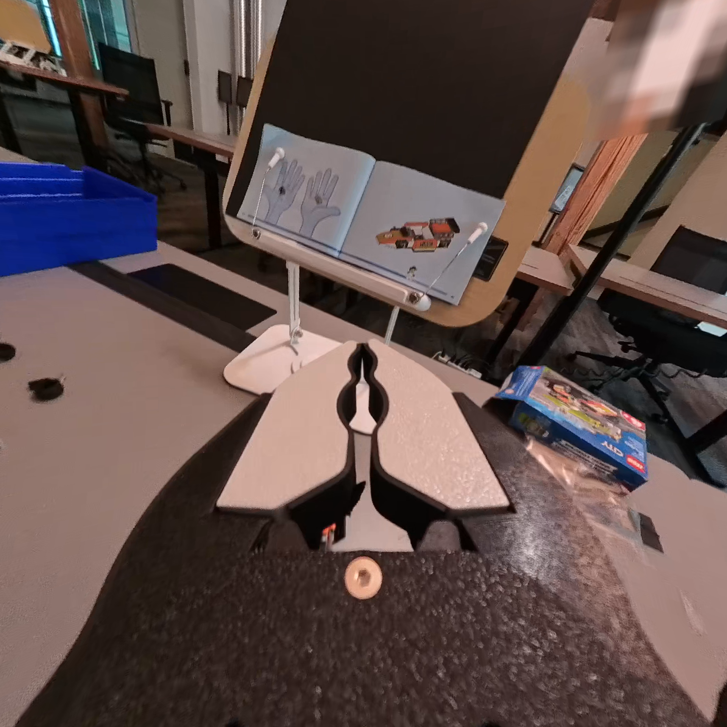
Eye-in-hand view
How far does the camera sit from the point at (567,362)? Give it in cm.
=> 230
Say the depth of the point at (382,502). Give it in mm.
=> 75
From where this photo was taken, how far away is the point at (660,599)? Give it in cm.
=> 30
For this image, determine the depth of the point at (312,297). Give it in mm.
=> 2136
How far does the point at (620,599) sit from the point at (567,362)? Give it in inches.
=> 106
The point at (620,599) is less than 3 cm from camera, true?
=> no
